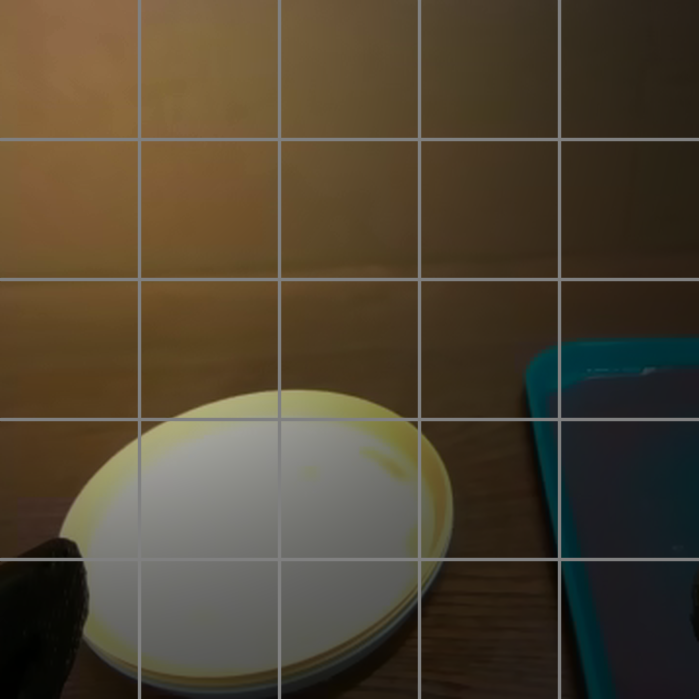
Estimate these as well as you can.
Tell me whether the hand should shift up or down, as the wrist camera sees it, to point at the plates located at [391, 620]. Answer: Down
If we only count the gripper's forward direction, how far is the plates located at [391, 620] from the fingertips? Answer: Around 4.2 inches
